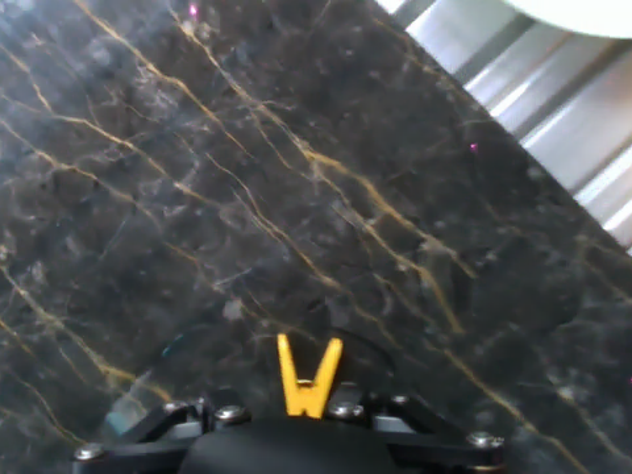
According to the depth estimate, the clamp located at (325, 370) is 28.9 cm from the camera.
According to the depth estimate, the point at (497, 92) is 28.7 cm from the camera.
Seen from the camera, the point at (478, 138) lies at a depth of 28.8 cm.
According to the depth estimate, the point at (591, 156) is 29.2 cm from the camera.
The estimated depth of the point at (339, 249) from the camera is 29.1 cm.
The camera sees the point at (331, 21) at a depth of 28.0 cm.
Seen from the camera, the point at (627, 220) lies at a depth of 29.6 cm.
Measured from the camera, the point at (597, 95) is 29.0 cm away.
